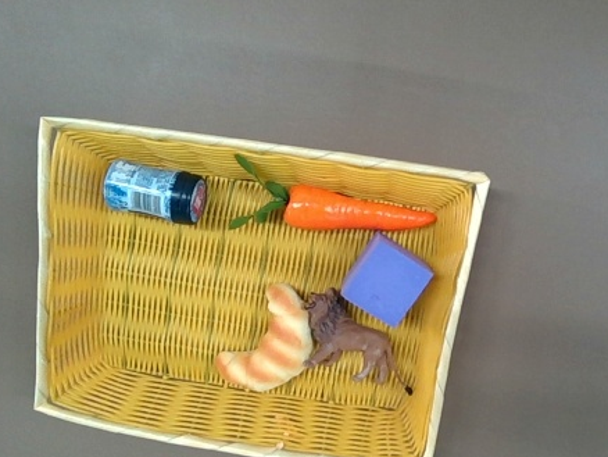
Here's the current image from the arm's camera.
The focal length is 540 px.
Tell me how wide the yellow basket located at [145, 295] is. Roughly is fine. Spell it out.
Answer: fifteen inches
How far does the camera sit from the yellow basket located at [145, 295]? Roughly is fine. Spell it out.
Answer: twenty-two inches
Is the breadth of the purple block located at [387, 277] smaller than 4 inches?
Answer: yep
